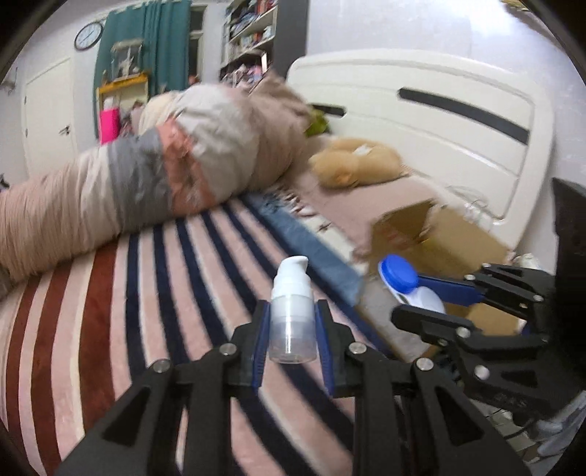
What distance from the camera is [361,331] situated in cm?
31.7

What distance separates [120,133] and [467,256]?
2.83 metres

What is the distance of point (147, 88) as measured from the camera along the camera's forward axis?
163.7cm

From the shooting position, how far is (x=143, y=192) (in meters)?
0.44

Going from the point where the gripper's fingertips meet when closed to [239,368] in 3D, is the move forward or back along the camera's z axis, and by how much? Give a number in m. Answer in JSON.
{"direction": "back", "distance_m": 0.060}

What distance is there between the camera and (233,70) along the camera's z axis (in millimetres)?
1745

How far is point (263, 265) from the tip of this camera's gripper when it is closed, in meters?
0.31

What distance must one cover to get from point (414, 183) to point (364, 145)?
224 mm

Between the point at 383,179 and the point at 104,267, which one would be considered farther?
the point at 383,179

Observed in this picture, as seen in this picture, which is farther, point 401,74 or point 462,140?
point 401,74

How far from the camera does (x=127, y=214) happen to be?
0.43 m

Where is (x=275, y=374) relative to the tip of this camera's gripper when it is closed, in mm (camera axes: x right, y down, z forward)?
(-22, 129, 127)

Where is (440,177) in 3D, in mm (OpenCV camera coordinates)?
(513, -244, 629)

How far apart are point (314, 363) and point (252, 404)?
0.10 m

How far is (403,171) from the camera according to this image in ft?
2.10

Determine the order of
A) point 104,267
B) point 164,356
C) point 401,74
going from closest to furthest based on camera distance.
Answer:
point 164,356, point 104,267, point 401,74

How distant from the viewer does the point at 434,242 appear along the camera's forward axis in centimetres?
31.9

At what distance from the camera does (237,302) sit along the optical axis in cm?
35.3

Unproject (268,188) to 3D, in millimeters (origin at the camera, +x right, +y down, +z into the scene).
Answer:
(-81, -200, 736)

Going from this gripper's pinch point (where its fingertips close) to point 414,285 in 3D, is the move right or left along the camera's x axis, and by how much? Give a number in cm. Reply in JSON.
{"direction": "right", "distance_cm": 8.2}

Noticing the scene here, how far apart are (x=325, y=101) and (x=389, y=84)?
1.326ft

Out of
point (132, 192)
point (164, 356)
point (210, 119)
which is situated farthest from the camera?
point (210, 119)

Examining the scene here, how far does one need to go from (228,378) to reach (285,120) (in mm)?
663

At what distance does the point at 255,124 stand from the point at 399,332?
1.847 feet

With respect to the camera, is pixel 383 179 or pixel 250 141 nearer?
pixel 250 141

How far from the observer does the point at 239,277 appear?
0.40 metres

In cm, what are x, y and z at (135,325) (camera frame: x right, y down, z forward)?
(-25.6, 12.7, 28.6)
